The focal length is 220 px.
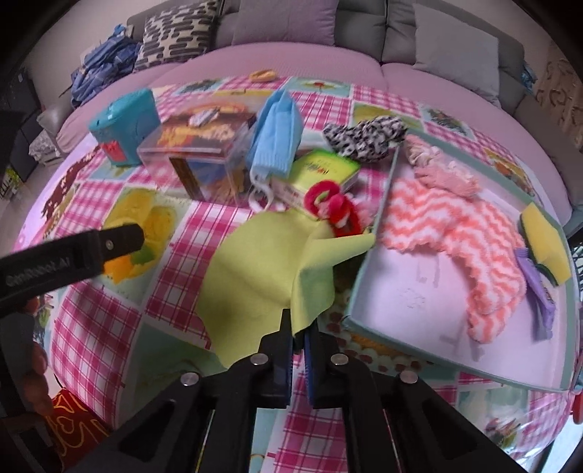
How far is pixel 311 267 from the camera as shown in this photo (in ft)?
0.398

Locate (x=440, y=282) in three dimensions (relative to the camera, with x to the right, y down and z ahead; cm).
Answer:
(11.4, 2.0, 14.9)

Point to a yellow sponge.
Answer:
(543, 247)

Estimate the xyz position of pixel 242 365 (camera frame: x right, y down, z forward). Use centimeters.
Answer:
(-2.0, 4.0, 7.5)

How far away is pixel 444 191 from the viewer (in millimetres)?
159

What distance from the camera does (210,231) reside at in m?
0.176

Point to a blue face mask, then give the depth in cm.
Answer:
[277,135], 14.7 cm

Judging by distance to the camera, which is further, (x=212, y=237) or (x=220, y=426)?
(x=212, y=237)

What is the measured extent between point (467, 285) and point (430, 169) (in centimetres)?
10.8

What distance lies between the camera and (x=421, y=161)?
17.8 cm

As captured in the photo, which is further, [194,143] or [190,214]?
[190,214]

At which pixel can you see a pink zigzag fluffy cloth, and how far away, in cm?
(456, 233), 14.7 cm

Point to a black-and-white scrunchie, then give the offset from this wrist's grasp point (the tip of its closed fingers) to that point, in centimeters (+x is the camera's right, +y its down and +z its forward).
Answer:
(364,138), offset (6.2, -14.4, 4.8)

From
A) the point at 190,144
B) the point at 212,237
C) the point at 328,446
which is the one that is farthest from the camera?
the point at 212,237

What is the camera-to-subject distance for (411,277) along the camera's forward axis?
0.501 ft

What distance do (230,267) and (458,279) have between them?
0.585 ft

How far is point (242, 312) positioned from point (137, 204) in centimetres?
17.3

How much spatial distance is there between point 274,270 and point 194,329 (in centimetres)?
7.1

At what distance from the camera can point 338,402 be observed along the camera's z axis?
6.7cm

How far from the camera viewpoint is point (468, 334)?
12.9 centimetres

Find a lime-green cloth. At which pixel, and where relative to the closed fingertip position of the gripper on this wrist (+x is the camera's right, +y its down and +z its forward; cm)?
(255, 277), offset (-2.6, -2.4, 0.6)

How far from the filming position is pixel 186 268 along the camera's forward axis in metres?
0.160

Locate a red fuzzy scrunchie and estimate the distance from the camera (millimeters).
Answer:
(332, 207), 149 millimeters
